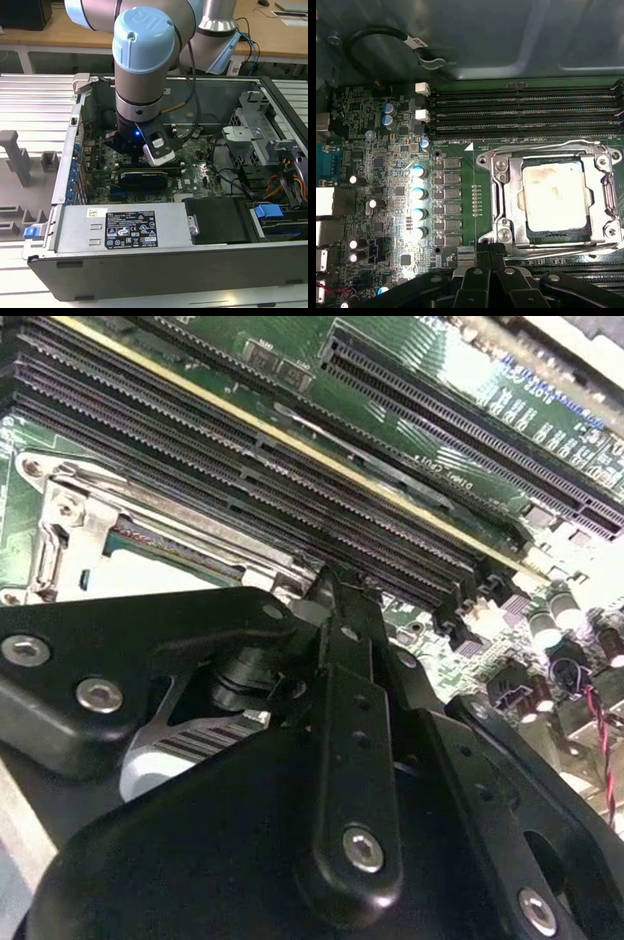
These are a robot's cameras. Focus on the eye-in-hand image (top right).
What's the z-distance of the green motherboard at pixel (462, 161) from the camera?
About 18.4 centimeters from the camera.
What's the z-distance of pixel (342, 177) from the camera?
About 18.4 centimeters from the camera.
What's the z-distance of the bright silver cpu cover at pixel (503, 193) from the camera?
About 17.3 centimeters from the camera.
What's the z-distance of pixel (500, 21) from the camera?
About 14.3 centimeters from the camera.
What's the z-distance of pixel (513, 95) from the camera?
About 19.0 centimeters from the camera.
